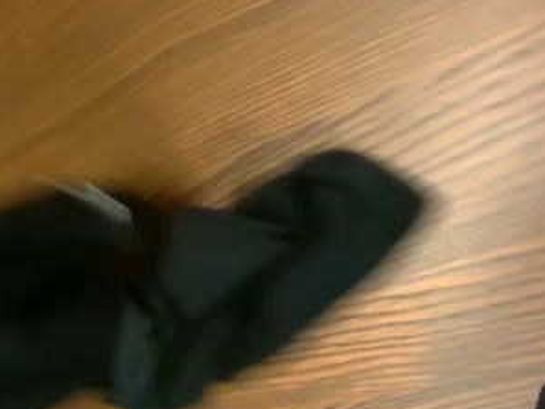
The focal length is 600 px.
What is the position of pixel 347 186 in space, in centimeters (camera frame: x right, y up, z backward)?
(4.9, 1.2, -39.8)

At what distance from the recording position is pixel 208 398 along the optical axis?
1.555ft

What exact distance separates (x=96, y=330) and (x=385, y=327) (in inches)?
8.40

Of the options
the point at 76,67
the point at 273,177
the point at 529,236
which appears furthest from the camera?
the point at 76,67

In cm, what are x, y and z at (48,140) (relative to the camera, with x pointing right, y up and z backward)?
(-20.0, 5.7, -52.8)

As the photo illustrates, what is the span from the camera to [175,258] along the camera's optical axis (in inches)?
16.94

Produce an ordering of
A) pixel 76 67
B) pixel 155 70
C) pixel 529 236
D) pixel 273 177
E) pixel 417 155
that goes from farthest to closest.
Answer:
pixel 76 67 → pixel 155 70 → pixel 273 177 → pixel 417 155 → pixel 529 236

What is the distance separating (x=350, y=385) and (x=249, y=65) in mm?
240

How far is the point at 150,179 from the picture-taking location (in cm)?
48.2

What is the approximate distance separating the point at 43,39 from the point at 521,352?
0.453m

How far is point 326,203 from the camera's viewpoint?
0.402 metres

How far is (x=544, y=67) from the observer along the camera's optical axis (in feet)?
1.154

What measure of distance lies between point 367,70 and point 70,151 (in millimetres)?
271

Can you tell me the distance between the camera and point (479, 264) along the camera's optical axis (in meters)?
0.377

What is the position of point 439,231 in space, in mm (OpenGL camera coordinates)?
(107, -17, -386)

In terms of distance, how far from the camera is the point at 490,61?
14.32 inches

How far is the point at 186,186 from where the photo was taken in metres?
0.467

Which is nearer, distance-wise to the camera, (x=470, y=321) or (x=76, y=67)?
(x=470, y=321)

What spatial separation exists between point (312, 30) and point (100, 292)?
251 millimetres

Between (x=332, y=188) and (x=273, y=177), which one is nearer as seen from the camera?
(x=332, y=188)

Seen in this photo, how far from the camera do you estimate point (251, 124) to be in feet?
1.438

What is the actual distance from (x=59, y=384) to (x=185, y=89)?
0.243 metres

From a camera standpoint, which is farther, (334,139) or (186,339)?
(186,339)
